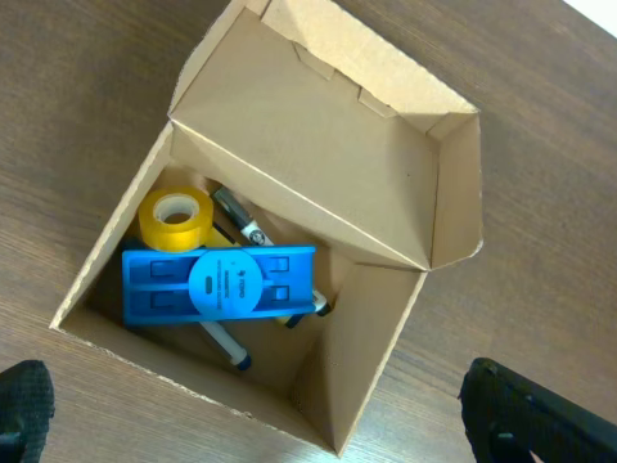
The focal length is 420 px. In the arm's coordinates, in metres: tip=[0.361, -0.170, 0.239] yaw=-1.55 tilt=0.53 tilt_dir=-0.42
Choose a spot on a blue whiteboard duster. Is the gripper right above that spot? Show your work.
Blue whiteboard duster: pixel (237, 283)
Going straight down, the gripper lands at: (189, 286)
Gap right in the picture ≈ 0.034 m
Gap up in the picture ≈ 0.001 m
Picture right, in the arm's axes = (cos(yaw), sin(yaw)) = (cos(-1.55), sin(-1.55)) = (0.021, -1.000)
Picture up, in the arm's axes = (-sin(yaw), cos(yaw)) = (1.000, 0.021)
Move = gap right · picture right + gap up · picture up = 0.034 · (0.021, -1.000) + 0.001 · (1.000, 0.021) = (0.002, -0.034) m
New position = tip + move = (0.361, -0.170) + (0.002, -0.034) = (0.363, -0.204) m
Length of the move = √(0.002² + (-0.034)²) = 0.034 m
Lined up (within 0.02 m)? 0.034 ≥ 0.02, so no
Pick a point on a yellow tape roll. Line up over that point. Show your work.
Yellow tape roll: pixel (171, 236)
Going straight down, the gripper lands at: (189, 286)
Gap right in the picture ≈ -0.013 m
Gap up in the picture ≈ 0.035 m
Picture right, in the arm's axes = (cos(yaw), sin(yaw)) = (cos(-1.55), sin(-1.55)) = (0.021, -1.000)
Picture up, in the arm's axes = (-sin(yaw), cos(yaw)) = (1.000, 0.021)
Move = gap right · picture right + gap up · picture up = -0.013 · (0.021, -1.000) + 0.035 · (1.000, 0.021) = (0.035, 0.014) m
New position = tip + move = (0.361, -0.170) + (0.035, 0.014) = (0.396, -0.156) m
Length of the move = √(0.035² + 0.014²) = 0.038 m
Lined up before the move (within 0.02 m)? 0.038 ≥ 0.02, so no
